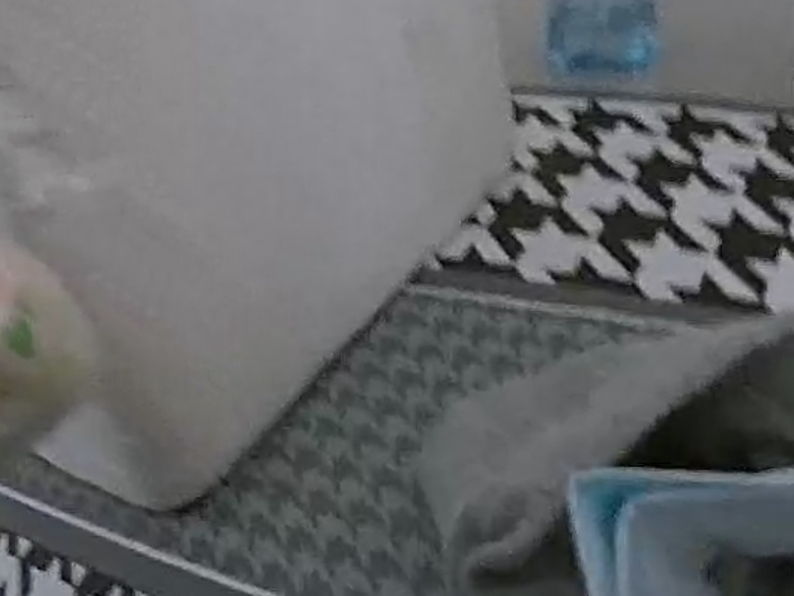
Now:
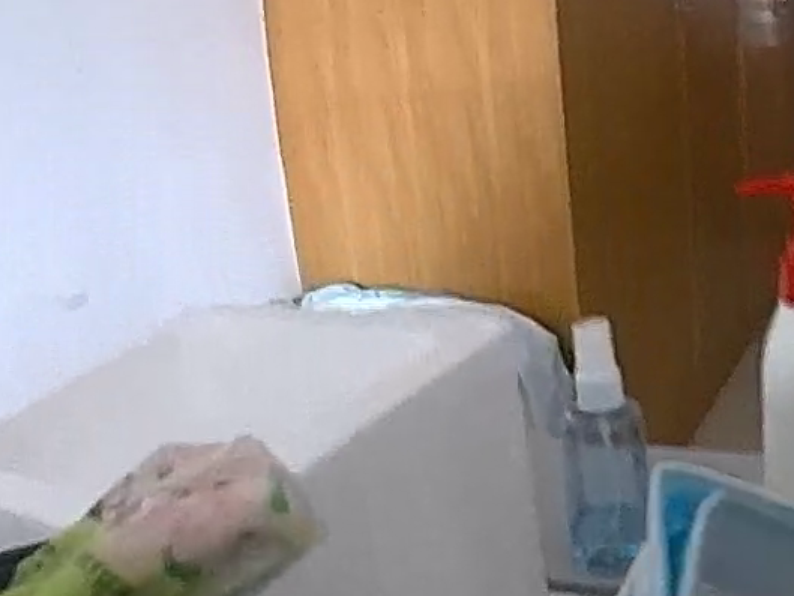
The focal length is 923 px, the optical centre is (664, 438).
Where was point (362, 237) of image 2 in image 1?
out of view
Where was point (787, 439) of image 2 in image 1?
out of view
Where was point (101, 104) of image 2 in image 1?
out of view
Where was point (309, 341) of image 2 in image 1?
out of view
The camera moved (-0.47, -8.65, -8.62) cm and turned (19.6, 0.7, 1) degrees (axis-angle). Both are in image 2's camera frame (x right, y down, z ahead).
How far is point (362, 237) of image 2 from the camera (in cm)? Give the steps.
In image 1: out of view, so can't triangulate
Depth by eye ≈ 160.0 cm
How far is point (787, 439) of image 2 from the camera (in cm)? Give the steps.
In image 1: out of view, so can't triangulate
Depth by eye ≈ 37.8 cm
